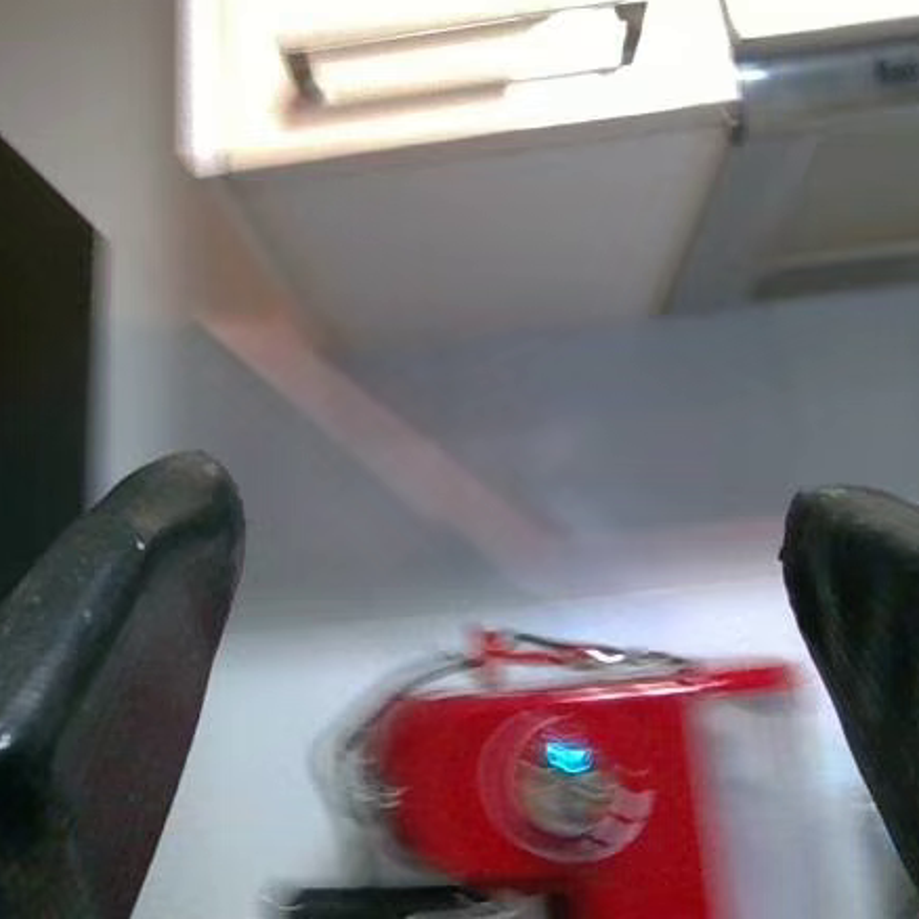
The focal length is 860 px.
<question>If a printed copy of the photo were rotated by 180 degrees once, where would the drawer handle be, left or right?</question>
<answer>right</answer>
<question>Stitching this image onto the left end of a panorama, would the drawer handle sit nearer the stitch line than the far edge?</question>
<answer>no</answer>
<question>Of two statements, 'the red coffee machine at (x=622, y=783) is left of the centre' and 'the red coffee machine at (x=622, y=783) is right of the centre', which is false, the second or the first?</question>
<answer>the first</answer>
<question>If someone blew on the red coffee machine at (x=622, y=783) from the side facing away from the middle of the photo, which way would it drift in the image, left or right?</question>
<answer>left</answer>
